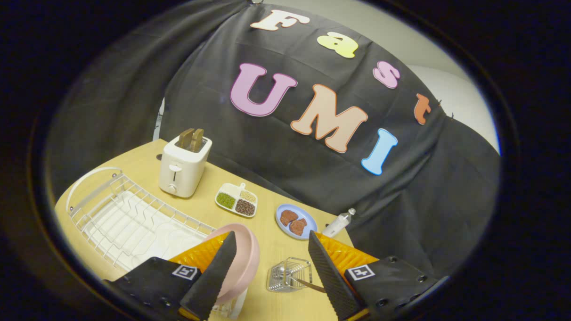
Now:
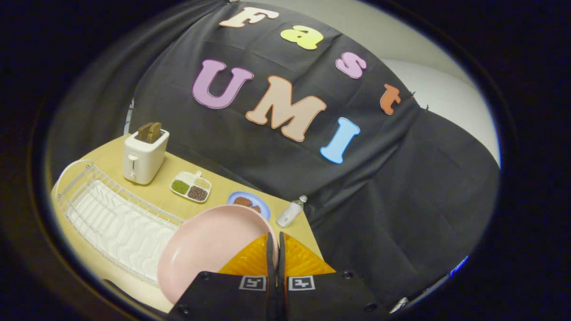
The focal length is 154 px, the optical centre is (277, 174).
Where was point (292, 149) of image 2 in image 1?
[334, 161]
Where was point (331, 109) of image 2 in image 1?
[372, 120]
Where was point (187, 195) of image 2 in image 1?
[234, 209]
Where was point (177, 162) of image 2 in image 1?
[218, 172]
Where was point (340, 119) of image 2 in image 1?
[380, 130]
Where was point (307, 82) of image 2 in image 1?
[349, 92]
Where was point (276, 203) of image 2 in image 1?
[320, 215]
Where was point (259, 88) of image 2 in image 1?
[304, 96]
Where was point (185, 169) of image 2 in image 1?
[228, 180]
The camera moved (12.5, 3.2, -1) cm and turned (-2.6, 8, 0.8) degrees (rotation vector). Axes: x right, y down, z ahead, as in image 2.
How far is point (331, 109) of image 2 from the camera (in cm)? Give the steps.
In image 1: (372, 120)
Lens distortion: too large to triangulate
Estimated depth ≈ 77.5 cm
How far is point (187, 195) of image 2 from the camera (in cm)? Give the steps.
In image 1: (234, 209)
Lens distortion: too large to triangulate
Estimated depth ≈ 52.3 cm
